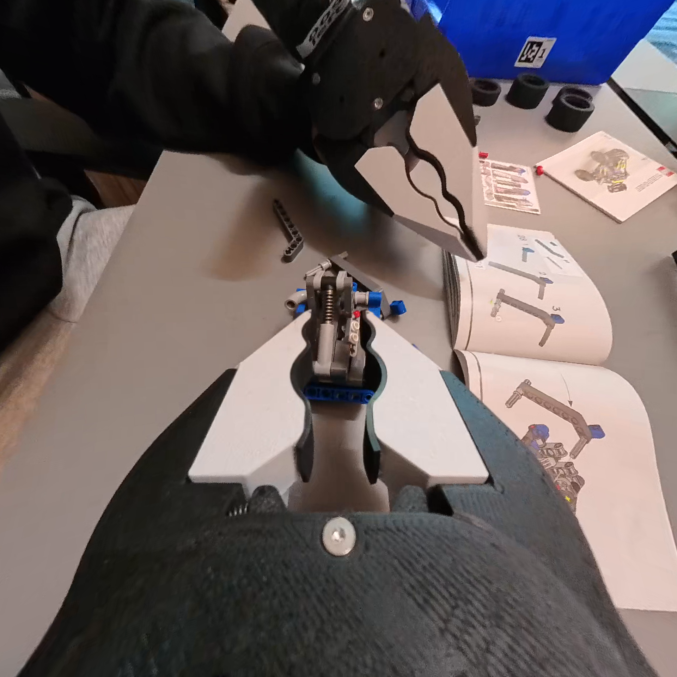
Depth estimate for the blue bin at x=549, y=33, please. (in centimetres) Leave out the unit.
36.6

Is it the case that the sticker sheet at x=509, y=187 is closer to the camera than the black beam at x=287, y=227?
No

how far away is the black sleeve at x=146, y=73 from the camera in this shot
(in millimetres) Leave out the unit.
241

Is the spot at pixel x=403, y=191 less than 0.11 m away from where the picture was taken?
No

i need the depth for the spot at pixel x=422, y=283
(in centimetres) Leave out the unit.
22.5

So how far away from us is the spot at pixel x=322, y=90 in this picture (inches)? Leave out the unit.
6.8

